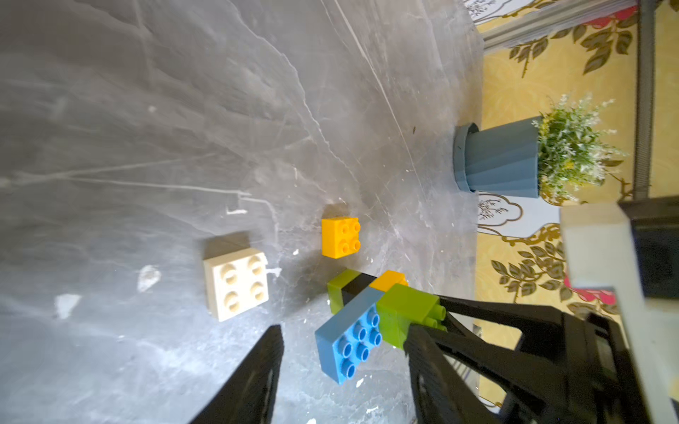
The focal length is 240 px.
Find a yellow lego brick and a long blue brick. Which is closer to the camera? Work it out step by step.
Yellow lego brick: at (340, 230), depth: about 20.5 cm
Long blue brick: at (336, 334), depth: about 16.0 cm
Compare the depths: 16.0 < 20.5
Answer: long blue brick
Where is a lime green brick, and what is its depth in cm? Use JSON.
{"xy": [350, 274], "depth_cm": 23.7}
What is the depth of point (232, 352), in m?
0.163
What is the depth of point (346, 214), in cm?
24.2
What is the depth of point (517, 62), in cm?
60.1
